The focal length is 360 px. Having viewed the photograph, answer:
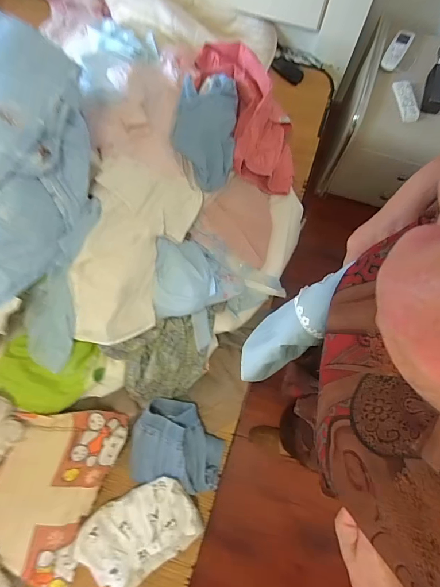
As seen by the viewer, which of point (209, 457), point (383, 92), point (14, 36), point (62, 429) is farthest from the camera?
point (383, 92)

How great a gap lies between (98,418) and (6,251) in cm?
39.5

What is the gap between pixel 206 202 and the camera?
35.28 inches

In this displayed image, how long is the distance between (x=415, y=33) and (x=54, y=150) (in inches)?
43.43

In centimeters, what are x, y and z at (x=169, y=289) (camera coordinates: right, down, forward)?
(-11.5, -0.9, 80.8)

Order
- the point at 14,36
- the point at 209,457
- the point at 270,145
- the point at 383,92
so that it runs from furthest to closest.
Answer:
the point at 383,92 → the point at 270,145 → the point at 209,457 → the point at 14,36

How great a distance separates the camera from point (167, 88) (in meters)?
0.90

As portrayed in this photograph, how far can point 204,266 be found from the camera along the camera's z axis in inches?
34.07

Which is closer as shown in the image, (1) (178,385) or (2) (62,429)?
(2) (62,429)

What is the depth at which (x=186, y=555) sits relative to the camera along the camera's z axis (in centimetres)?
81.9

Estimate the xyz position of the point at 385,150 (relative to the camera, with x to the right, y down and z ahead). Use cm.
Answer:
(52.4, -45.5, 112.4)

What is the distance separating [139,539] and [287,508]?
1.819 ft

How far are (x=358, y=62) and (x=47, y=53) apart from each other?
35.08 inches

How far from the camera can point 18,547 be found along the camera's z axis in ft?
2.55

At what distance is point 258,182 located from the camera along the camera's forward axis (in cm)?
94.3

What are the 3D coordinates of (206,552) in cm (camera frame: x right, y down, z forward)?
(-4.3, 82.8, 115.1)

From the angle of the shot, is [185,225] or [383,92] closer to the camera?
[185,225]

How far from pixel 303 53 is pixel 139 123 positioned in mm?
656

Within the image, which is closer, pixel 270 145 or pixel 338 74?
pixel 270 145

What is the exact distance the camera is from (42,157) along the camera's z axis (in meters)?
0.63

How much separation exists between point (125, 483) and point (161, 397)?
0.774 ft

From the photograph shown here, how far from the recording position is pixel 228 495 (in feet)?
3.74

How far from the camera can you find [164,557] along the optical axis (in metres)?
0.78
